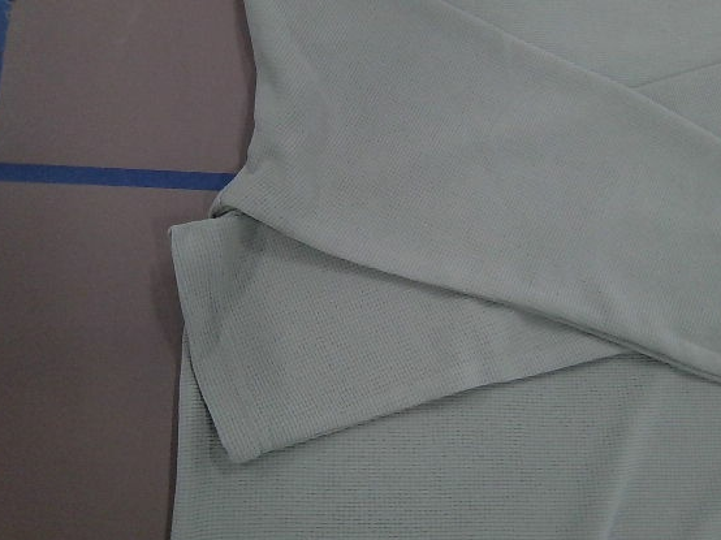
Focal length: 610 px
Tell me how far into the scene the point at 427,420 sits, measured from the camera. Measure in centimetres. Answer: About 30.8 centimetres
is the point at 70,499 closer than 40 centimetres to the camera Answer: Yes
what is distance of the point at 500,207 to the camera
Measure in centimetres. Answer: About 33.9 centimetres
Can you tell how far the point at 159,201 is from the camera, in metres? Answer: About 0.323 metres
